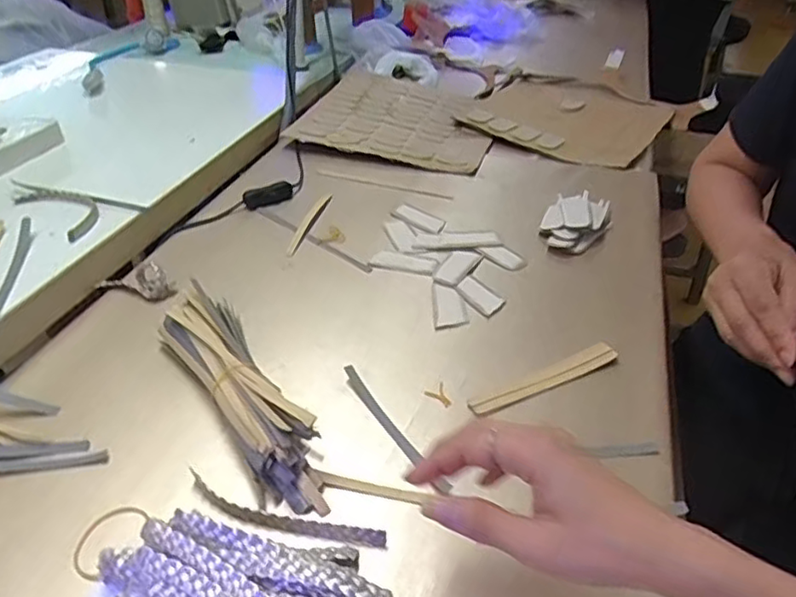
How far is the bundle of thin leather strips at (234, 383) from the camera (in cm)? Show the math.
Edges: (180, 293), (329, 512)
Real span ≈ 20.5 cm
Span in the image = sqrt((329 - 180)^2 + (512 - 293)^2) = 265 px
Focal length ≈ 620 px
Depth = focal length * real span / span in the image = 620 * 20.5 / 265 = 48.0 cm
